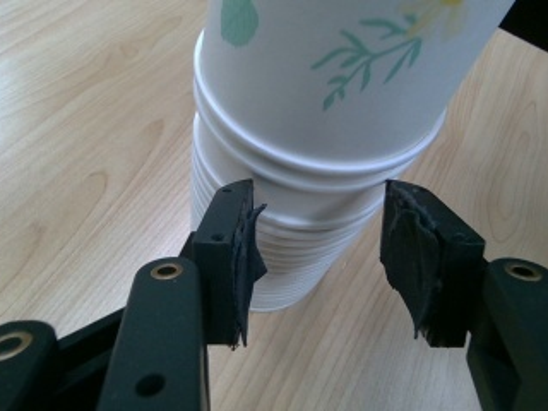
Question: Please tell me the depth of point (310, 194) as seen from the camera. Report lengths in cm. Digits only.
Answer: 9.7

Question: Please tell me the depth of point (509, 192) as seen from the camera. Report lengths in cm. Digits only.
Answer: 26.2

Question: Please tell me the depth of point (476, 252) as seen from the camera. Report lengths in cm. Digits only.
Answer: 7.1

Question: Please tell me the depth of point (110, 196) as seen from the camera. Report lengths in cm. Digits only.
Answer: 20.3

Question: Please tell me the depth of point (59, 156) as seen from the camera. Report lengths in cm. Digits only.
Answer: 21.0

